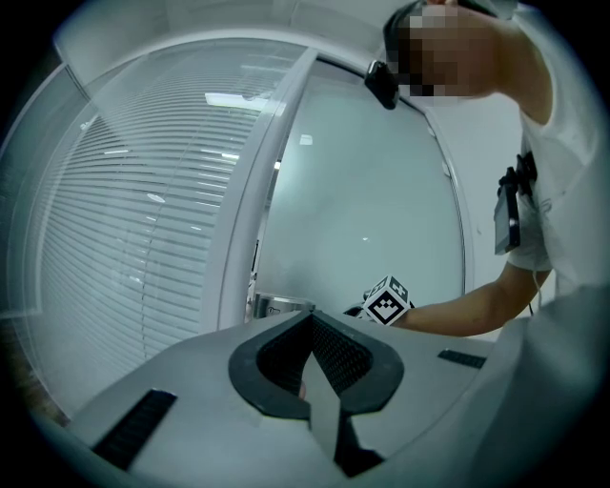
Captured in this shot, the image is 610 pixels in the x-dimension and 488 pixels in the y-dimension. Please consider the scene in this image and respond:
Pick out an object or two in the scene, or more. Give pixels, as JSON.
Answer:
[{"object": "door", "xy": [372, 210]}]

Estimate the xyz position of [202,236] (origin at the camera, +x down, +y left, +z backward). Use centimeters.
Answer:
(-1.0, 19.3, -23.5)

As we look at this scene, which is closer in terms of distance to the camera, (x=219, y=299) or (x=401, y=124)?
(x=219, y=299)

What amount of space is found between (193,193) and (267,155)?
171 millimetres

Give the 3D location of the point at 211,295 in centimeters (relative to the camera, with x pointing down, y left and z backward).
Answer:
(9.6, 16.8, -21.9)

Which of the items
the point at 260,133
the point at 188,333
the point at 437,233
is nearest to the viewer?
the point at 188,333

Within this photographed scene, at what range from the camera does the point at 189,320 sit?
21.5 cm

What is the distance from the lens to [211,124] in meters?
0.261

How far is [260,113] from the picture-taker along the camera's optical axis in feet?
0.939

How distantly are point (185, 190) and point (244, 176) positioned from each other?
132 millimetres

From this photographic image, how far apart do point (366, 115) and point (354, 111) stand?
0.061m

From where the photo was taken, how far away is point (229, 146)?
265 millimetres

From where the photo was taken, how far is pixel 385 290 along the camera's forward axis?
242 mm

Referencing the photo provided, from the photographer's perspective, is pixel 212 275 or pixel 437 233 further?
pixel 437 233

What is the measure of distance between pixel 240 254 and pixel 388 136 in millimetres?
690

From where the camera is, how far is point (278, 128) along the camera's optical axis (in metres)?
0.290

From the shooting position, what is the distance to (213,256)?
8.97 inches

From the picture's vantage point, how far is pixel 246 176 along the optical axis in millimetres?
256
